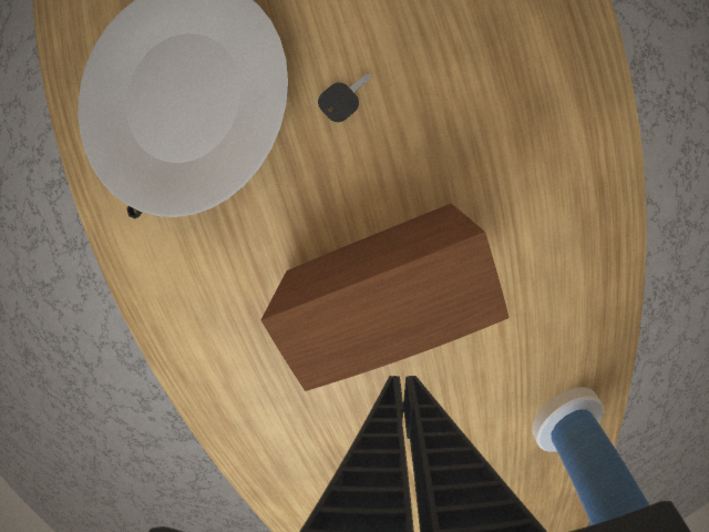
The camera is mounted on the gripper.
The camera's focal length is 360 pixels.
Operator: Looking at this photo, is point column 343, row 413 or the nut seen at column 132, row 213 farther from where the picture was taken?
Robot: Point column 343, row 413 sits farther back.
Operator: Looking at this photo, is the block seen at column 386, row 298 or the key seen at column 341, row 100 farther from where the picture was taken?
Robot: The key sits farther back.
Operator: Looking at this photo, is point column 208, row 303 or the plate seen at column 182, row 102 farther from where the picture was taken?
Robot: Point column 208, row 303 sits farther back.
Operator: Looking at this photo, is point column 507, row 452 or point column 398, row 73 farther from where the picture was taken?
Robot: Point column 507, row 452 sits farther back.
